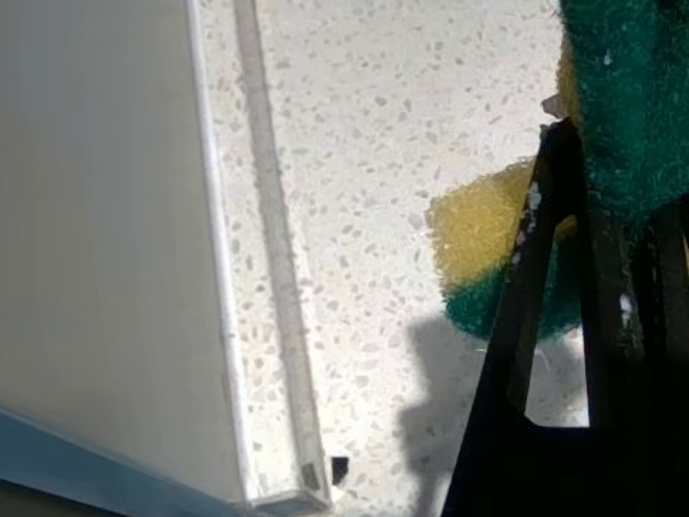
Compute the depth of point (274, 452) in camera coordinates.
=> 11.9 in
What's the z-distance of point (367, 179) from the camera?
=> 13.4 in
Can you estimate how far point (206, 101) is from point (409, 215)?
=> 3.2 in
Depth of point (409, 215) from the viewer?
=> 13.1 in
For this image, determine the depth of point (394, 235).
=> 13.1 in
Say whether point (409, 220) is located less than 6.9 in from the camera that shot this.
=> no
